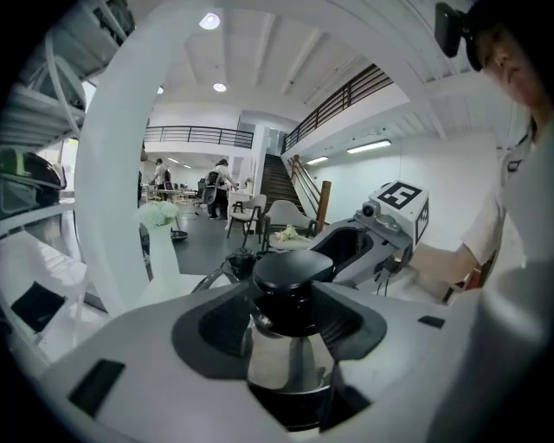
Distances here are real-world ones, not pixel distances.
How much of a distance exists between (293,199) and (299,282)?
12.521 feet

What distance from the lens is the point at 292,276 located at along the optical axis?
0.379ft

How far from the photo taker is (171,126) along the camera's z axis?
3.964m

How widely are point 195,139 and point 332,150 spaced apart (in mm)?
5690

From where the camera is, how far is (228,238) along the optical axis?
212.2 centimetres

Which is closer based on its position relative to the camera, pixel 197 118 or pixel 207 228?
pixel 207 228

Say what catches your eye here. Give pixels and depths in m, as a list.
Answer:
- knob (293,269): 0.126 m
- white vase (162,260): 0.317 m

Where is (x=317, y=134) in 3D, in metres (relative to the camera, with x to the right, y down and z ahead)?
(0.981, -2.296, 3.058)

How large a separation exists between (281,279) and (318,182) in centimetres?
533.8

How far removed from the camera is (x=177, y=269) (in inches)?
14.58

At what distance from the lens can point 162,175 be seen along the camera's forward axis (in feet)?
10.112

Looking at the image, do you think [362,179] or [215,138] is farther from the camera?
[215,138]

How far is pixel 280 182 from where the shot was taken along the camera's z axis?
4282 millimetres

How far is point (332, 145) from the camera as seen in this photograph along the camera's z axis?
3445 mm

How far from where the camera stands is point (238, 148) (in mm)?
5326

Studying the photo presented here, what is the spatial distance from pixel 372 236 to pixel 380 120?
2.710 m

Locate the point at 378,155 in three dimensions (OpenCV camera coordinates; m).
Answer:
(2.448, -1.629, 2.613)

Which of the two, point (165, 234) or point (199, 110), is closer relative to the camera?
point (165, 234)
